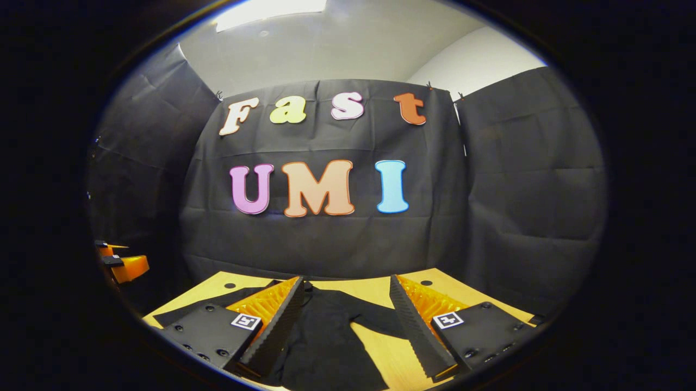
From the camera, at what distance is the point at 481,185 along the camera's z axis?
834mm

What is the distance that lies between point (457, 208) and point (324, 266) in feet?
2.669

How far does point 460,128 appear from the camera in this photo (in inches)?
36.16

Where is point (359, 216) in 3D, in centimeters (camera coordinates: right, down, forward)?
(6.9, 2.2, 87.5)

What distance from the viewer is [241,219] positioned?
866 mm

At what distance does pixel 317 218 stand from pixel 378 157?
47.4cm

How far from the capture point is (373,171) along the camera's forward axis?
0.877 meters

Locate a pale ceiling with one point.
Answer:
[327, 49]

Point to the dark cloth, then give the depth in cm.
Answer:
(327, 337), 35.6 cm

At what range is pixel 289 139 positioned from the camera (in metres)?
0.877

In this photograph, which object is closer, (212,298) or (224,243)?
(212,298)

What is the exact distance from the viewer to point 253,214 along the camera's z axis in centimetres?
87.1

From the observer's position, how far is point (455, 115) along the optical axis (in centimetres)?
89.3

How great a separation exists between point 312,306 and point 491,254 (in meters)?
0.975

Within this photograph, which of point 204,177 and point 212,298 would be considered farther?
point 204,177

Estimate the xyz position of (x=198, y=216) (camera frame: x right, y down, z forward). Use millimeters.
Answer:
(-932, 30, 849)

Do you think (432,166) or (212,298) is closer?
(212,298)

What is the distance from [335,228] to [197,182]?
964mm

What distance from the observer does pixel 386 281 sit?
0.746 m
